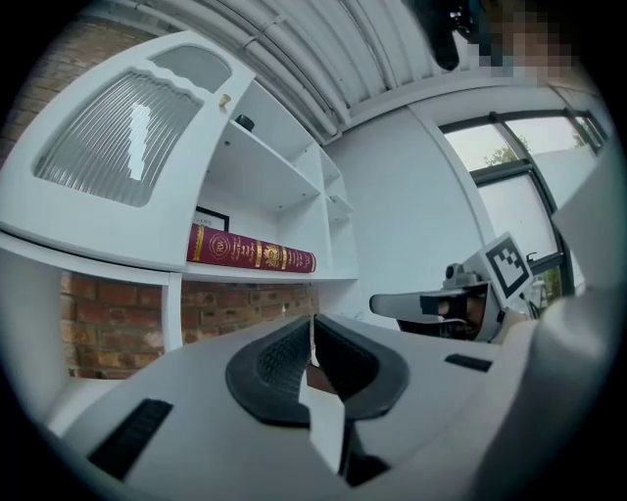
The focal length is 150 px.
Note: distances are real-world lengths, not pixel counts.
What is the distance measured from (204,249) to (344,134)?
177.8 centimetres

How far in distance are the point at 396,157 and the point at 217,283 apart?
1492mm

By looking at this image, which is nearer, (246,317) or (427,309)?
(427,309)

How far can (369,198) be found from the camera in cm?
109.5

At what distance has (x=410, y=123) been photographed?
1.010 metres

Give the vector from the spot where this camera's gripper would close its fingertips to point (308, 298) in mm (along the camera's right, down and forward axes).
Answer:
(-39, 242, 727)

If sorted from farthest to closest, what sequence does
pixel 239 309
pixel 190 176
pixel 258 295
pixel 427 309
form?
pixel 258 295 → pixel 239 309 → pixel 190 176 → pixel 427 309

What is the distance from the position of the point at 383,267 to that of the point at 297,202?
73.4 cm

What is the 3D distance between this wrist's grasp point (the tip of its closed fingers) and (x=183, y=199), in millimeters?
213

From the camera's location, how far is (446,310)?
11.0cm

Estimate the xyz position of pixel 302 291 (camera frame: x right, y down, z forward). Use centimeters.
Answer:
(-6.3, 23.8, 80.4)

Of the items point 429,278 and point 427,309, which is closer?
point 427,309

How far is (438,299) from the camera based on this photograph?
0.114 metres

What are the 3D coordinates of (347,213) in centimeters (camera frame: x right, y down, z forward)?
(17.5, -18.1, 74.4)

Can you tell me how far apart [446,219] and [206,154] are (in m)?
1.243

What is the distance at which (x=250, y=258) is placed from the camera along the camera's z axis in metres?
0.225

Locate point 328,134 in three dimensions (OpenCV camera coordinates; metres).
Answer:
(0.142, -1.074, 1.184)

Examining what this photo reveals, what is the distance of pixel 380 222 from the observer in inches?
40.35

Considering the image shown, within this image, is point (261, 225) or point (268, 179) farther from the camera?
point (261, 225)

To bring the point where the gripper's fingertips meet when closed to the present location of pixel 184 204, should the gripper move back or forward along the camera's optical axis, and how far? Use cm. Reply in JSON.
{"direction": "forward", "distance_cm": 3.9}

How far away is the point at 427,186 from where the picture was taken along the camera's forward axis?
2.930ft

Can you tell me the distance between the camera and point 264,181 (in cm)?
45.3

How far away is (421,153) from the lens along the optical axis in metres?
0.936

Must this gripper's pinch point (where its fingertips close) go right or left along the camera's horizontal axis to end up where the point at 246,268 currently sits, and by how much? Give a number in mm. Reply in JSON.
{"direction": "left", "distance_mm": 119}

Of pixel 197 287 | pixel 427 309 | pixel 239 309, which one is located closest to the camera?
pixel 427 309

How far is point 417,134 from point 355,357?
168.3 cm

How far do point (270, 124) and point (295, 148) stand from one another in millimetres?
168
